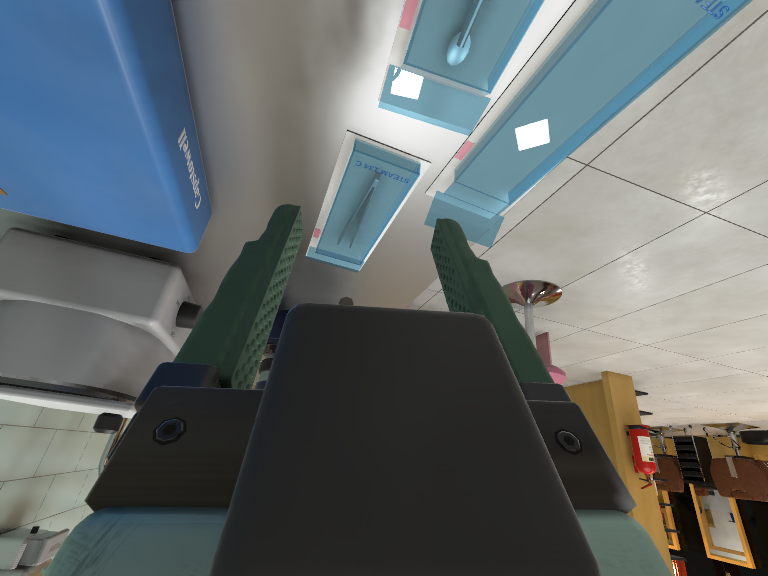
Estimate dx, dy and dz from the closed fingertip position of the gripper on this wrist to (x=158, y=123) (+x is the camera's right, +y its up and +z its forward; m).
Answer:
(-0.109, 0.056, 0.011)

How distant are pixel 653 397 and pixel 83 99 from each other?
544.3 centimetres

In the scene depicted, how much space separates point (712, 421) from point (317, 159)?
7.12 m

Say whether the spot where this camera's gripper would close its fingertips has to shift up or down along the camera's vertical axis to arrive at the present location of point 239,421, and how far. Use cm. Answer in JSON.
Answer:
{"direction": "down", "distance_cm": 5.1}

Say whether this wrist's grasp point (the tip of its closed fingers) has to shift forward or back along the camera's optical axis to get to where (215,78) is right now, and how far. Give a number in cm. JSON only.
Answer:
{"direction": "forward", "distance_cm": 3.3}

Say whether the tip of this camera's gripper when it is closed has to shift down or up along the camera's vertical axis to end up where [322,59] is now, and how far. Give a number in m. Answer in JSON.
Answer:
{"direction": "up", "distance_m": 0.092}

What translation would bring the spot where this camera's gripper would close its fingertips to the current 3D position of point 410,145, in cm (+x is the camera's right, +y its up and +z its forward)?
(2.5, 6.4, 5.9)

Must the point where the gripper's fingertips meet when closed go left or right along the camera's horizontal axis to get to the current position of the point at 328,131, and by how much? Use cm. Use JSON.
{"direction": "left", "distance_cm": 2.9}

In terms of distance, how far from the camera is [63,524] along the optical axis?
0.95 m

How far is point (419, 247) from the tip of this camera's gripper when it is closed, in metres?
0.17

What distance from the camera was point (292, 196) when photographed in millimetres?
284

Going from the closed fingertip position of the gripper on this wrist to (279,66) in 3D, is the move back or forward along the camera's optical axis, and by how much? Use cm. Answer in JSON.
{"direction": "forward", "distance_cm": 2.2}

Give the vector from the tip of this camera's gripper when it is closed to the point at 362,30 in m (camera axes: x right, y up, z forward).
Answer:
(-0.003, 0.097, 0.002)

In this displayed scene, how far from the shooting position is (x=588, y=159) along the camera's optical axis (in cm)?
123.8

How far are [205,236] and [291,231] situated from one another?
0.864 ft

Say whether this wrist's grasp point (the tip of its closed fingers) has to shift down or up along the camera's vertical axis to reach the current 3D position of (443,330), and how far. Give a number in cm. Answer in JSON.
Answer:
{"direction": "down", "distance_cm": 3.5}

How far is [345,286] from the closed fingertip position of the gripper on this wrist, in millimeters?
261

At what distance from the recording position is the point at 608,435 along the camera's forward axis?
3.51 meters

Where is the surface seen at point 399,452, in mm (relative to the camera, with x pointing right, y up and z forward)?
(2, -16, 33)

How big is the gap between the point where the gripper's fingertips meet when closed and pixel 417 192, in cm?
11.2
